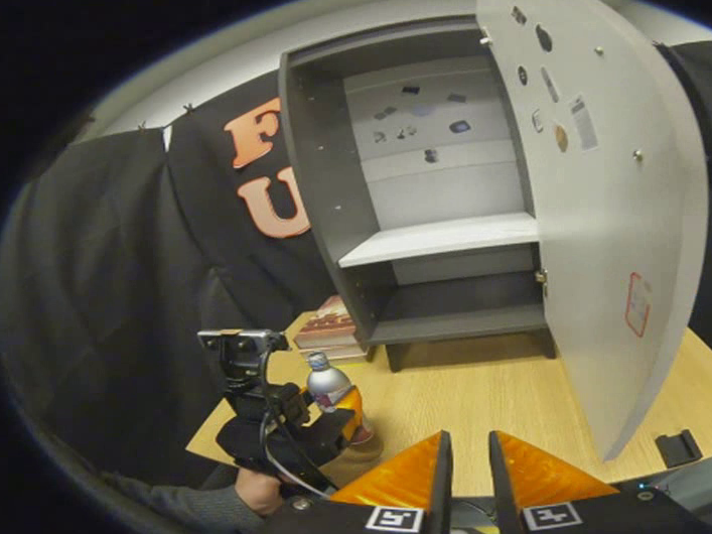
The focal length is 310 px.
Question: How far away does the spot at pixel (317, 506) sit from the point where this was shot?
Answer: Depth: 0.063 metres.

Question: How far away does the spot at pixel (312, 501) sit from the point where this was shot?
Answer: Depth: 0.066 metres.

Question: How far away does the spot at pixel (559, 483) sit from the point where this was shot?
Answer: Depth: 0.058 metres.

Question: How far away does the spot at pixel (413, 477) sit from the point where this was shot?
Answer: Depth: 0.085 metres.

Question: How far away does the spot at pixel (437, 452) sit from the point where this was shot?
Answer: Depth: 0.103 metres.

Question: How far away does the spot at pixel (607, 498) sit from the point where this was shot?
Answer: Depth: 0.036 metres.

